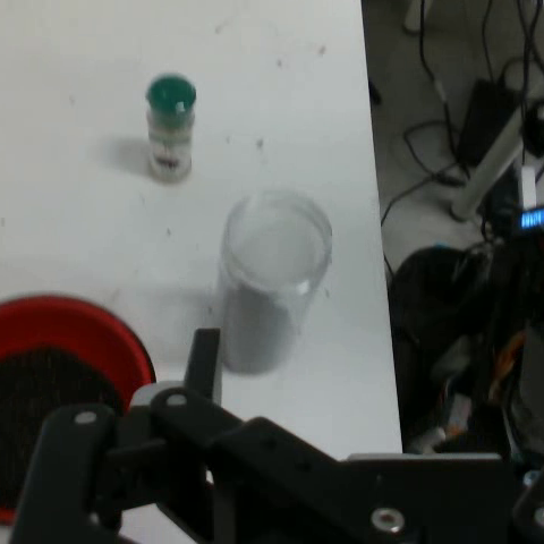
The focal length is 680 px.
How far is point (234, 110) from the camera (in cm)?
64.3
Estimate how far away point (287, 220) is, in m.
0.398
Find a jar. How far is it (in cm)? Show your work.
Pixel: (271, 278)
Endpoints: (220, 282), (320, 282)
Size in the image = 320 − 220 = 100 px
Real size ≈ 6.0 cm
Depth = focal length × real size ÷ size in the image = 680 × 6.0 ÷ 100 = 40.8 cm
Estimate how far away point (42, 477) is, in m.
0.112
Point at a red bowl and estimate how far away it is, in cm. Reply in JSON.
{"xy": [22, 401], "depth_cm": 48.1}
